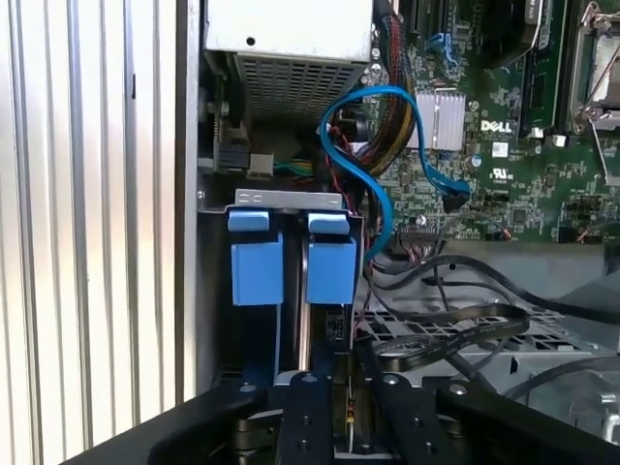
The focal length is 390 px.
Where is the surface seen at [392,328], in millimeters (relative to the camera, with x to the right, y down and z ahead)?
(59, 65, 273)

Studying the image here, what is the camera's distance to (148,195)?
0.295 meters

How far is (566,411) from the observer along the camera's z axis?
0.705 ft

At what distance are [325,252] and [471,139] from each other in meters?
0.208

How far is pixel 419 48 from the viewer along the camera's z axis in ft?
0.958

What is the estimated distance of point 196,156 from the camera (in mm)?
142

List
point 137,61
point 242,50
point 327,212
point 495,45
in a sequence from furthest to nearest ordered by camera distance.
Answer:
1. point 137,61
2. point 495,45
3. point 327,212
4. point 242,50

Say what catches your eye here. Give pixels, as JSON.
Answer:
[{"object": "thin red-and-black disk wire", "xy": [351, 409]}]

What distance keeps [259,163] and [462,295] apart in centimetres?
22.6

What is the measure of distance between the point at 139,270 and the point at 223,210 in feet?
0.577

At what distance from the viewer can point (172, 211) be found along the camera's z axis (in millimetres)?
298

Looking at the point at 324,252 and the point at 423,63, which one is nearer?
the point at 324,252

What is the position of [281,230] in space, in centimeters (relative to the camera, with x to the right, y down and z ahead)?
(-1.2, -0.3, 16.7)

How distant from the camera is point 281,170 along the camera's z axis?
22.0 centimetres

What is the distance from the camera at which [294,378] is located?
0.107 meters

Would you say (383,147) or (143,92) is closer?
(383,147)

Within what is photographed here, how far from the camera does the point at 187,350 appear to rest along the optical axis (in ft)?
0.489

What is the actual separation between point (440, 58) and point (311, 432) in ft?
0.977
